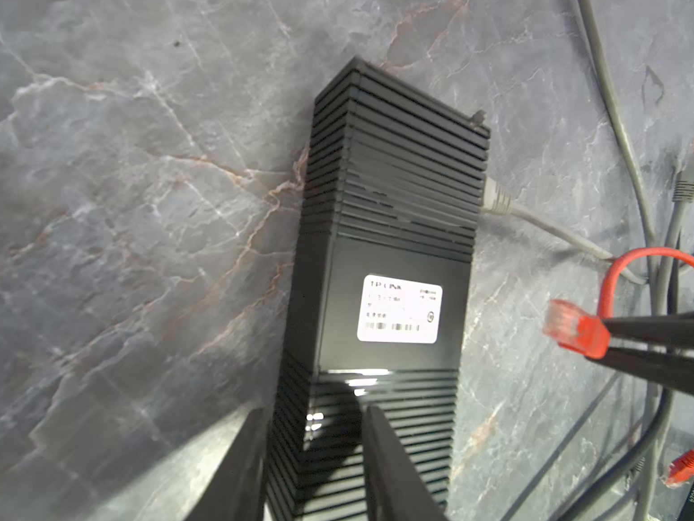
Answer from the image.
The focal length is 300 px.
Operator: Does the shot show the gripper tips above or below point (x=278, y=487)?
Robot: above
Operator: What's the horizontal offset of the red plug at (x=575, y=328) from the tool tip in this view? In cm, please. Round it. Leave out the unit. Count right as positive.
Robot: +10
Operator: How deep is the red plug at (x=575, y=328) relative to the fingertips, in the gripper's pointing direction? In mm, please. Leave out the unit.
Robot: 27
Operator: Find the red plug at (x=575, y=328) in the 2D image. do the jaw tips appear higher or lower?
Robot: lower
